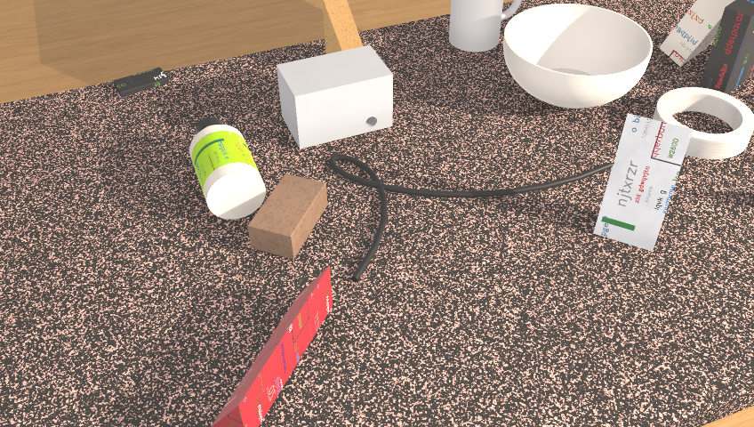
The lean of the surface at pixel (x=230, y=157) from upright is 81°.
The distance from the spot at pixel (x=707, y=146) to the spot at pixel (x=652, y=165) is 16.0 cm.
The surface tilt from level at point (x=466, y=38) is 90°.
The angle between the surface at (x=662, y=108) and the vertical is 89°.
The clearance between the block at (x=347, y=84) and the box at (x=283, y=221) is 7.7 cm.
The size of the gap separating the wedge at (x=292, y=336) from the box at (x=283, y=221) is 4.3 cm.
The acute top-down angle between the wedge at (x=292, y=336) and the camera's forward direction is 23°.
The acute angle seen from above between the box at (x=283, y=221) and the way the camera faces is 21°.
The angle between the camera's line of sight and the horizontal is 42°.
